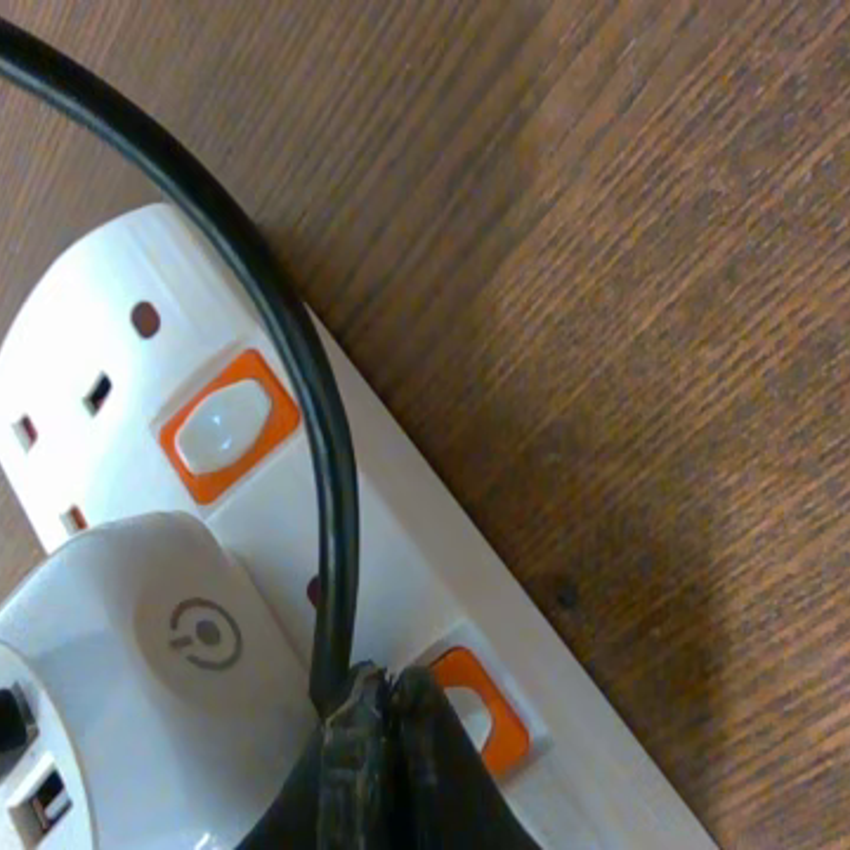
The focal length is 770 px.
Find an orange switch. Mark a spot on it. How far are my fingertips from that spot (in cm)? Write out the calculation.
Where the fingertips would meet: pixel (397, 704), depth ≈ 9.5 cm
Orange switch: pixel (456, 669), depth ≈ 10.0 cm
Ahead = object depth − fingertip depth = 10.0 − 9.5 = 0.5 cm
Right of the fingertips ≈ 0.8 cm
Down from the fingertips ≈ -0.3 cm
Straight-line distance = √(ahead² + right² + down²) = √(0.5² + 0.8² + (-0.3)²) = 1.0 cm
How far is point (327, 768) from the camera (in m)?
0.07
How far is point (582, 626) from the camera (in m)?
0.11
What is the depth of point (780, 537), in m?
0.10
